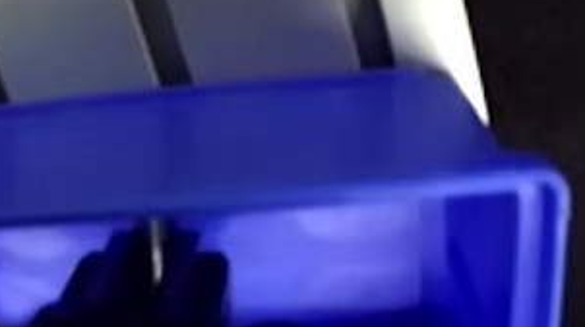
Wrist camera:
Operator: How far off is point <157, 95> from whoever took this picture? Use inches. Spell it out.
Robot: seven inches
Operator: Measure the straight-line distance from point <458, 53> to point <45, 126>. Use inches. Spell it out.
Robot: four inches
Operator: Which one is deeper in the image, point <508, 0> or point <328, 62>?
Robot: point <508, 0>
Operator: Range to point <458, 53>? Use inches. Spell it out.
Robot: seven inches
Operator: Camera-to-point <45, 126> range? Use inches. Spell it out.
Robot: seven inches
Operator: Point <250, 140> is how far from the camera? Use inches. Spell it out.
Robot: six inches
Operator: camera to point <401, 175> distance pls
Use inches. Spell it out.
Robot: five inches
